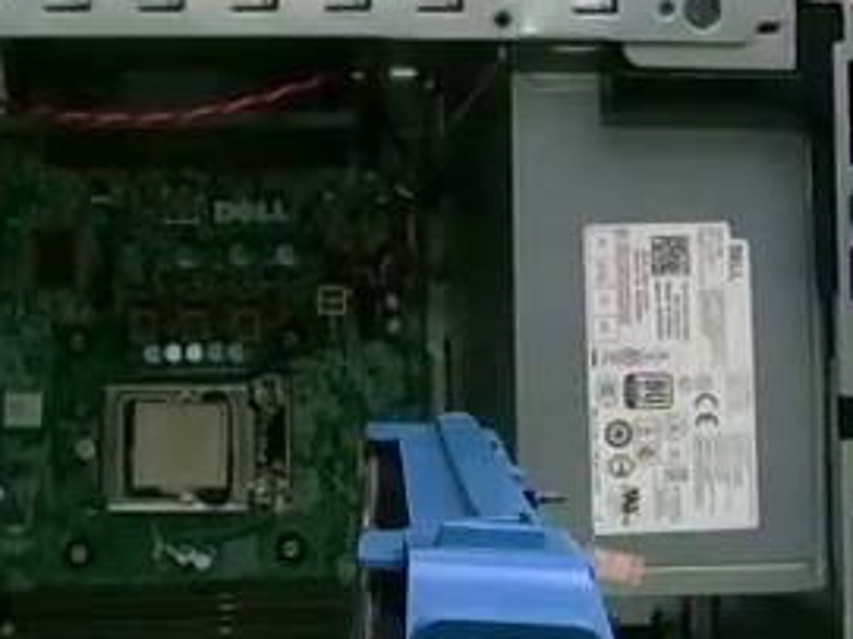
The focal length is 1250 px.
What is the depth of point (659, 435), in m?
0.313
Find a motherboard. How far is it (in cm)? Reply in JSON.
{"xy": [61, 373], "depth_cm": 44.0}
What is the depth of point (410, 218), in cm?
45.0
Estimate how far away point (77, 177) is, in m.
0.443
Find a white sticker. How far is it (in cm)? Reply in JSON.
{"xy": [662, 281], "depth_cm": 31.5}
